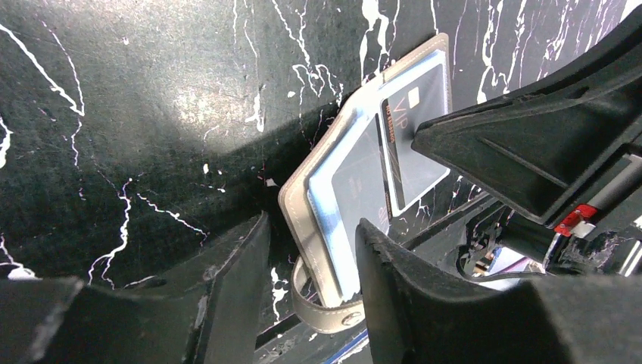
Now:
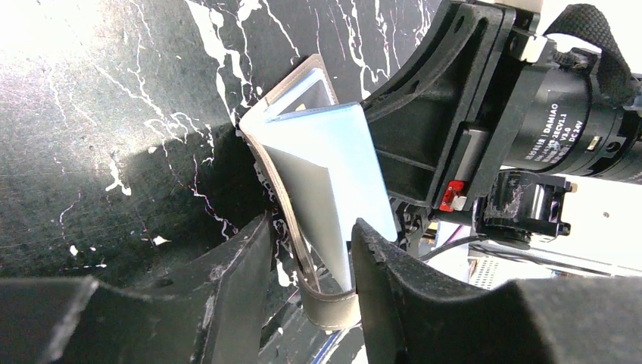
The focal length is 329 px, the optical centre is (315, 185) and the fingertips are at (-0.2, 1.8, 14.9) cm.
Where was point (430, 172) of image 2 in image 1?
[559, 188]
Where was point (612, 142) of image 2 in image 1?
out of view
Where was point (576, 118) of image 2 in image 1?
out of view
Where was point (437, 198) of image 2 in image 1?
[558, 218]
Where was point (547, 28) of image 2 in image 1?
out of view
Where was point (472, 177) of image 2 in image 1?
[611, 207]
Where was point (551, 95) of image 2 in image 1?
out of view
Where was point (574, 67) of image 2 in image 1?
out of view
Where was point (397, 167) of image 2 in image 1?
[516, 174]
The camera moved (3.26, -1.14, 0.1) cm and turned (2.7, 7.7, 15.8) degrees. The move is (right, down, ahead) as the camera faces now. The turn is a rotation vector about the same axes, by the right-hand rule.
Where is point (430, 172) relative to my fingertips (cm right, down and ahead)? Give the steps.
In image 1: (559, 188)
Lens distortion: small
With the camera's turn undone = (559, 188) rotated by (-2.7, -7.7, -15.8) degrees = (491, 147)
Disparity in x = 491 - 430 = 61 px
Pixels from centre = 491 - 315 = 176 px
Depth = (focal length × move right - pixels from centre × move ahead) / disparity = (329 × 3.26 - 176 × 0.1) / 61 = (1072.54 - 17.6) / 61 = 1054.94 / 61 = 17.3 cm
Right of the camera = (x - centre x) × depth / focal length = (430 - 315) × 17.3 / 329 = 6.0 cm
Down from the camera = (y - centre y) × depth / focal length = (172 - 185) × 17.3 / 329 = -0.7 cm
From the fingertips = (right, down, depth) - fingertips = (6.0, -0.7, 17.3) - (-0.2, 1.8, 14.9) = (6.2, -2.5, 2.4) cm
Between the fingers? no
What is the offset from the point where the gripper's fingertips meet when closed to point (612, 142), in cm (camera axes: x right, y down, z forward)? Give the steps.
In image 1: out of view, so can't triangulate
Estimated depth ≈ 15.7 cm
Right of the camera ≈ 14.4 cm
Down from the camera ≈ -2.1 cm
From the fingertips = (right, down, depth) - fingertips = (14.4, -2.1, 15.7) - (-0.2, 1.8, 14.9) = (14.6, -3.9, 0.8) cm
Between the fingers? no
